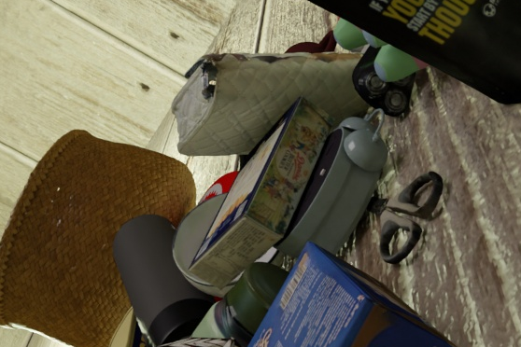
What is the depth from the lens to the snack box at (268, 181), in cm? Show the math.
Edge pixels: (310, 104), (215, 287)
Real size across the line of sight ≈ 19.3 cm
Size in the image = √((310 − 215)² + (287 − 104)²) = 206 px
Focal length ≈ 860 px
Distance from the camera = focal length × real size ÷ size in the image = 860 × 19.3 ÷ 206 = 80.6 cm
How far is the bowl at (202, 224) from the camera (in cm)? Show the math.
Edge pixels: (182, 219), (236, 281)
Real size across the line of sight ≈ 8.5 cm
Size in the image = √((236 − 182)² + (281 − 219)²) = 82 px
Distance from the camera = focal length × real size ÷ size in the image = 860 × 8.5 ÷ 82 = 89.1 cm
